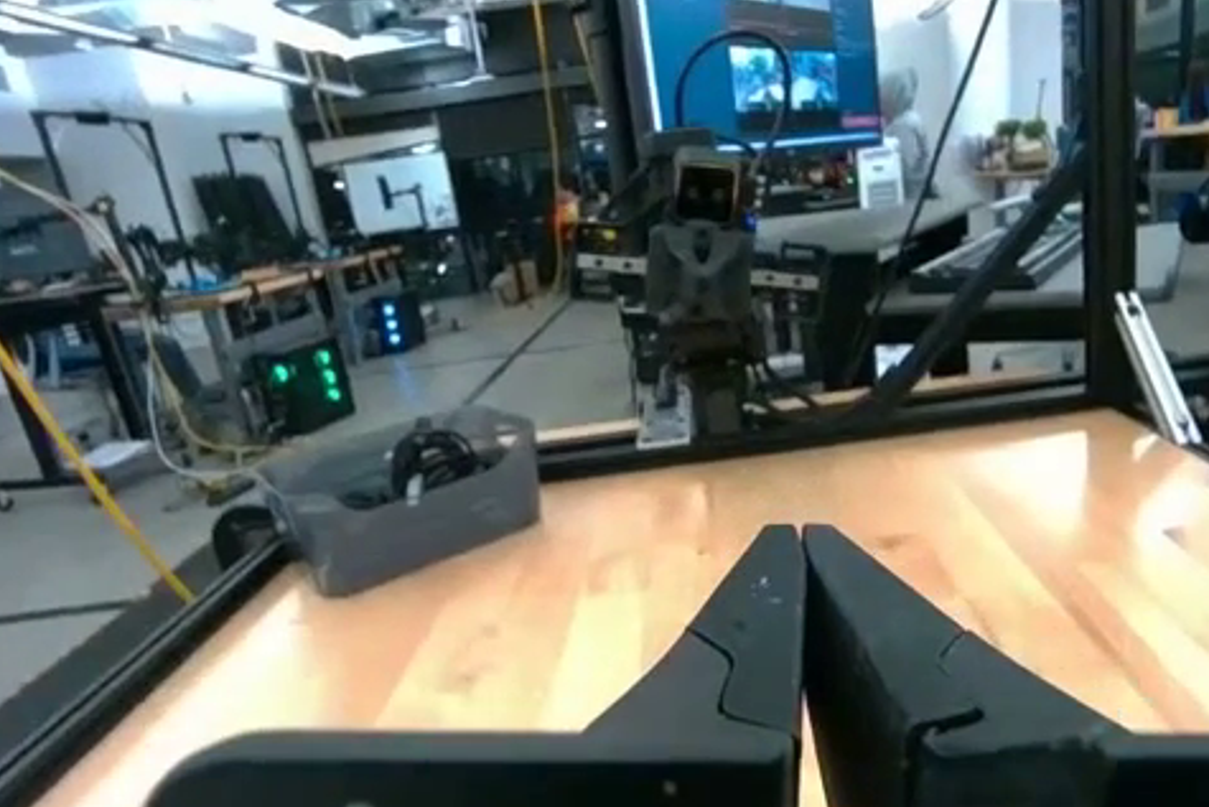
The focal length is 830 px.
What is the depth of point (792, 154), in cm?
140.1
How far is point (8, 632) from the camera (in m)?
2.58
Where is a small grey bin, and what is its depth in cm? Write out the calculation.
Position in the image: (372, 546)
Edges: (289, 533), (536, 463)
Apparent size = sqrt((536 - 289)**2 + (533 - 463)**2) = 257 px
Physical size ~ 18.3 cm
Distance from the camera = focal length * physical size / apparent size = 830 * 18.3 / 257 = 59.1 cm
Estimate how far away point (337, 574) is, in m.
0.58
